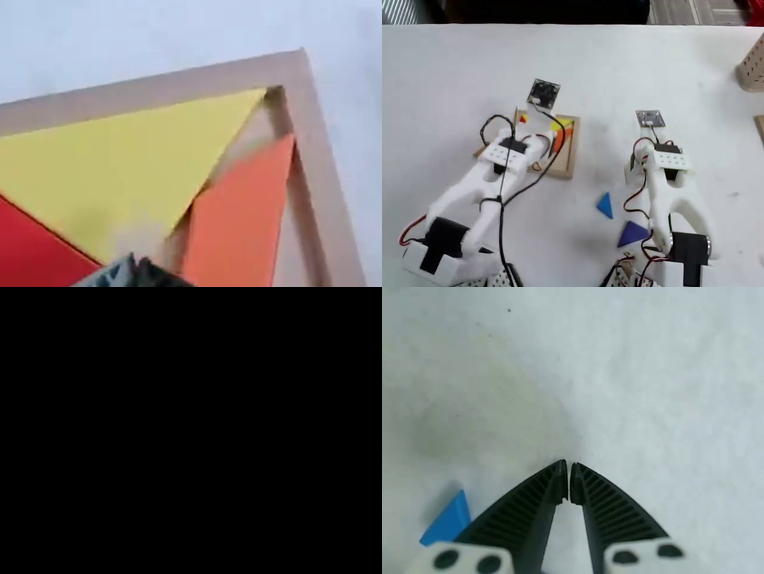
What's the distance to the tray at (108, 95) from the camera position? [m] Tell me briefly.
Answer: Its depth is about 0.16 m.
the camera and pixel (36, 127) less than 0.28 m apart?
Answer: yes
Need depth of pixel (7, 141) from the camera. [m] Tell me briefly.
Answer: About 0.16 m from the camera.
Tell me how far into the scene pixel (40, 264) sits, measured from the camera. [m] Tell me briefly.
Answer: 0.15 m, roughly.
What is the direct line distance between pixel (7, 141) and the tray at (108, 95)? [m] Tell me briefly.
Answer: Looks like 0.03 m.
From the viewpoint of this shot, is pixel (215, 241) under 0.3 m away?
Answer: yes
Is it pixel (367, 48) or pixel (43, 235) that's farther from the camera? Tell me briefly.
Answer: Pixel (367, 48) is more distant.
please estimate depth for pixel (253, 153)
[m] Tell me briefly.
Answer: The camera is 0.16 m from pixel (253, 153).
